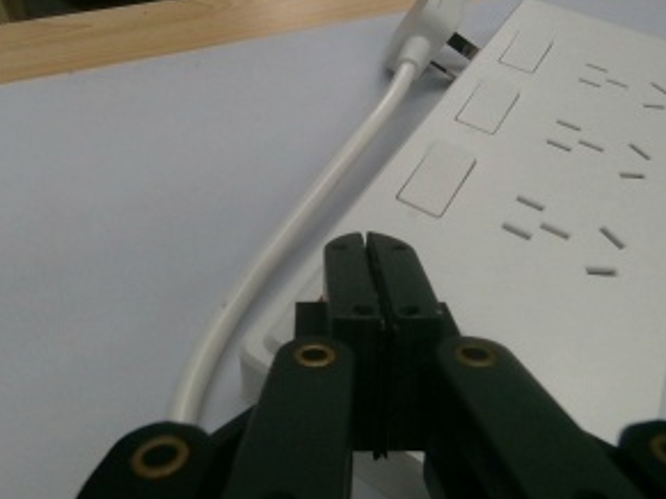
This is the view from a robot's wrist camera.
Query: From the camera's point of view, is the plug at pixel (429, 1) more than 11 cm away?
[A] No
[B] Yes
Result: B
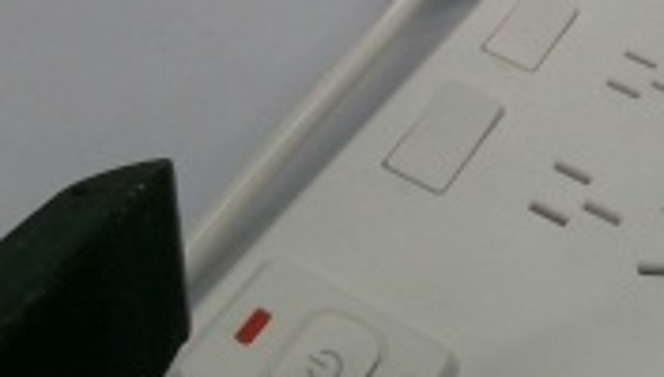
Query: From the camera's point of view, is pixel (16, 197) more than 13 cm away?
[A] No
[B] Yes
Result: B
